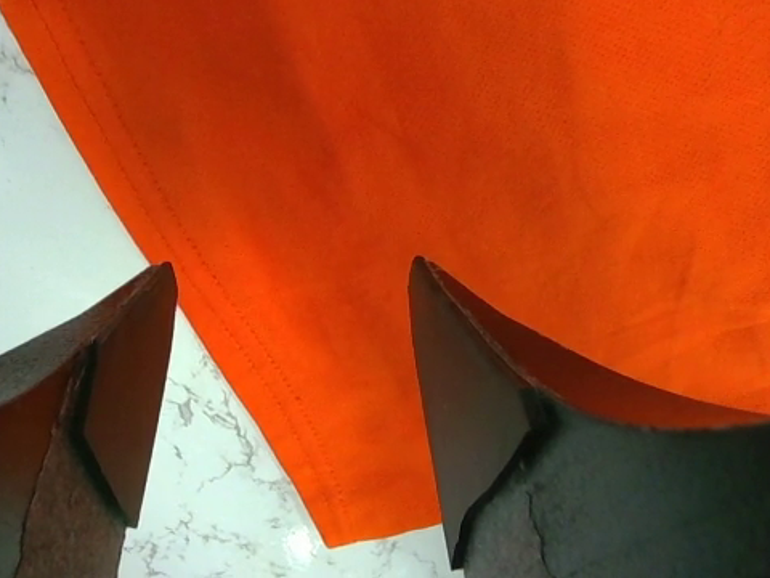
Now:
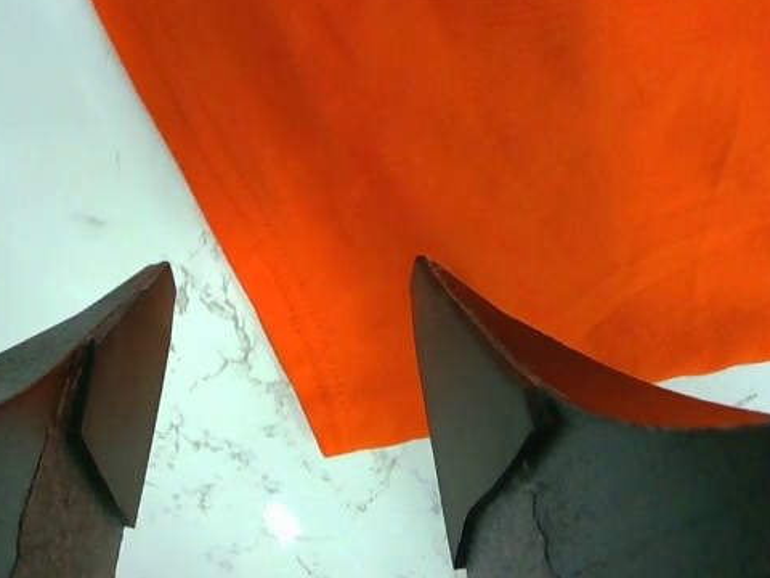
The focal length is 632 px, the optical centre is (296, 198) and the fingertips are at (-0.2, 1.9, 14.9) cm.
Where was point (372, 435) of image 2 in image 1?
[372, 526]
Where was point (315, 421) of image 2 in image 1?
[317, 515]
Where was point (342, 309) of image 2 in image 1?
[338, 417]
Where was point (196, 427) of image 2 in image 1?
[204, 523]
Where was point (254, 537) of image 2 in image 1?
out of view
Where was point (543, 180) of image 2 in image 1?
[518, 300]
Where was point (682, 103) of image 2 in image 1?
[644, 231]
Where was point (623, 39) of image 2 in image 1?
[585, 180]
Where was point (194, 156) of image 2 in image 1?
[192, 294]
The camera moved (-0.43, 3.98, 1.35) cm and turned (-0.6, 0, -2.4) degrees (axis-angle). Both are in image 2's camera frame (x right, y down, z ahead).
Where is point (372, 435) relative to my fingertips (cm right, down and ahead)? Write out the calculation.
Match in image 1: (372, 526)
Lens distortion: small
With the camera's turn undone = (372, 526) rotated by (0.6, 0, 2.4) degrees = (358, 521)
Disparity in y = 521 - 435 = 86 px
Pixels from centre = 521 - 198 = 323 px
Depth = (focal length × move down - pixels from centre × move ahead) / disparity = (632 × 3.98 - 323 × 1.35) / 86 = (2515.36 - 436.05) / 86 = 2079.31 / 86 = 24.2 cm
Right of the camera = (x - centre x) × depth / focal length = (372 - 296) × 24.2 / 632 = 2.9 cm
Down from the camera = (y - centre y) × depth / focal length = (435 - 198) × 24.2 / 632 = 9.1 cm
From the fingertips = (right, down, depth) - fingertips = (2.9, 9.1, 24.2) - (-0.2, 1.9, 14.9) = (3.1, 7.2, 9.3) cm
Would the fingertips close on that exact spot? no
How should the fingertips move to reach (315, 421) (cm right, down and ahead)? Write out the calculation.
Match in image 1: (317, 515)
Lens distortion: small
With the camera's turn undone = (317, 515) rotated by (0.6, 0, 2.4) degrees = (304, 507)
Disparity in y = 507 - 421 = 86 px
Pixels from centre = 507 - 198 = 309 px
Depth = (focal length × move down - pixels from centre × move ahead) / disparity = (632 × 3.98 - 309 × 1.35) / 86 = (2515.36 - 417.15) / 86 = 2098.21 / 86 = 24.4 cm
Right of the camera = (x - centre x) × depth / focal length = (315 - 296) × 24.4 / 632 = 0.7 cm
Down from the camera = (y - centre y) × depth / focal length = (421 - 198) × 24.4 / 632 = 8.6 cm
From the fingertips = (right, down, depth) - fingertips = (0.7, 8.6, 24.4) - (-0.2, 1.9, 14.9) = (0.9, 6.7, 9.5) cm
Would the fingertips close on that exact spot? no
